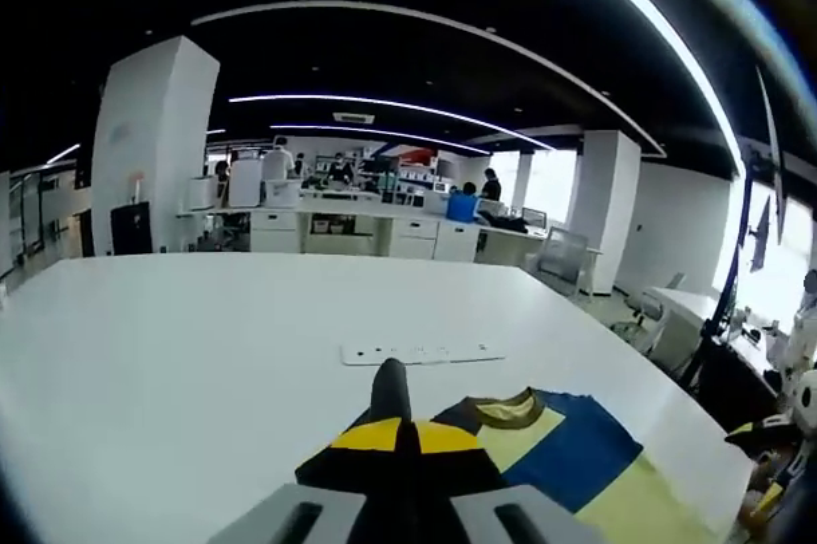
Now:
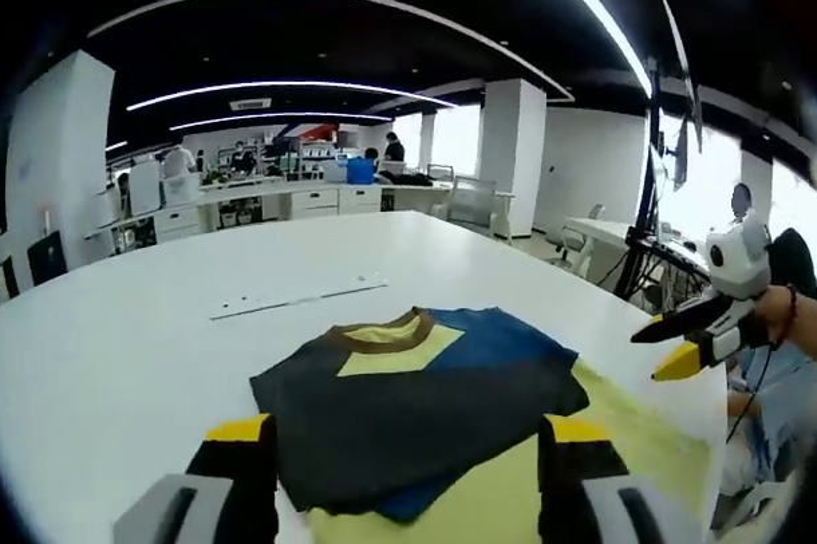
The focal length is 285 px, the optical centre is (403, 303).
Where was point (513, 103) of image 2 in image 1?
[609, 155]
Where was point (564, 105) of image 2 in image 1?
[656, 161]
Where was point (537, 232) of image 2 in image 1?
[617, 291]
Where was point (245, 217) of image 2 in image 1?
[337, 227]
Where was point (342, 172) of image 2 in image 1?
[443, 205]
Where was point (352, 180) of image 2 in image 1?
[452, 215]
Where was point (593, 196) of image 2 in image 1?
[676, 262]
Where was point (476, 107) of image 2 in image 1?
[572, 153]
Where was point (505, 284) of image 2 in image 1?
[597, 370]
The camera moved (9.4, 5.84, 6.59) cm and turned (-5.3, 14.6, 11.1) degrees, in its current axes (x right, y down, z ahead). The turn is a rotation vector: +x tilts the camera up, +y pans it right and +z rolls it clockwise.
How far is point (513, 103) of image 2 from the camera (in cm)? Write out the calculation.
Match in image 1: (609, 155)
Lens distortion: too large to triangulate
Depth ≈ 324.3 cm
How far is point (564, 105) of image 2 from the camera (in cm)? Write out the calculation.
Match in image 1: (656, 161)
Lens distortion: too large to triangulate
Depth ≈ 350.8 cm
